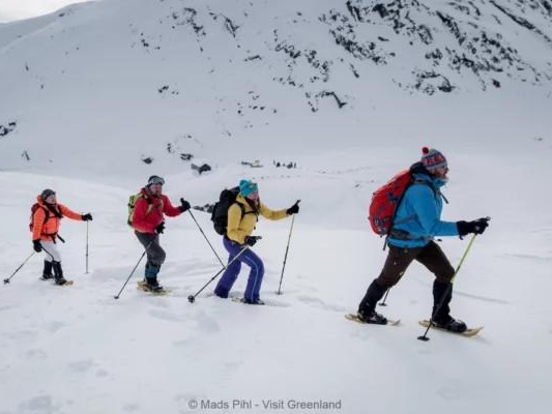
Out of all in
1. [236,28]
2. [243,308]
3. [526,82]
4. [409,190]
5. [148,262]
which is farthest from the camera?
[236,28]

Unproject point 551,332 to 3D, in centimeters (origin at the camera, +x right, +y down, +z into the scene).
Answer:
(342, 157, 490)

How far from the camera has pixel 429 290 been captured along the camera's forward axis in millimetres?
7287

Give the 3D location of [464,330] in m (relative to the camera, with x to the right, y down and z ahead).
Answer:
(2.27, 1.50, 4.73)

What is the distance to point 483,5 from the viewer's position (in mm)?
60133

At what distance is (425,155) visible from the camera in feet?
14.4

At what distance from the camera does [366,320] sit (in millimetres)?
4996

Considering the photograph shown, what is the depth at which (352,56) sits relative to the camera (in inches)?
2189

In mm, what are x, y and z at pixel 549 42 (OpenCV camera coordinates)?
(38840, -23328, 56084)

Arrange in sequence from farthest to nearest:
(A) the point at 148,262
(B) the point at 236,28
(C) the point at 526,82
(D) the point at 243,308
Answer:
(B) the point at 236,28 → (C) the point at 526,82 → (A) the point at 148,262 → (D) the point at 243,308

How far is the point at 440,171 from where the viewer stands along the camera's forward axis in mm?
4387

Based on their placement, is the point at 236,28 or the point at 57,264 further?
the point at 236,28

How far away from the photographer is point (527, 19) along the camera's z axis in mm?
59149

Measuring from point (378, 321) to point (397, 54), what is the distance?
5816 cm

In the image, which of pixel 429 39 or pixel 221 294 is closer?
pixel 221 294

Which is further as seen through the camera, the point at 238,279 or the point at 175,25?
the point at 175,25

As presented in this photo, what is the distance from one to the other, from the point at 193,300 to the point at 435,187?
3737mm

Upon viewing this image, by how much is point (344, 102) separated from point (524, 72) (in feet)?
81.0

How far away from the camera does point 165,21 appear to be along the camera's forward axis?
201ft

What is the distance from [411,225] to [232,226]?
8.13 feet

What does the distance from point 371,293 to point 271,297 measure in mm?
2131

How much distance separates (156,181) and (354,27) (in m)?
60.5

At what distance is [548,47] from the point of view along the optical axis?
2190 inches
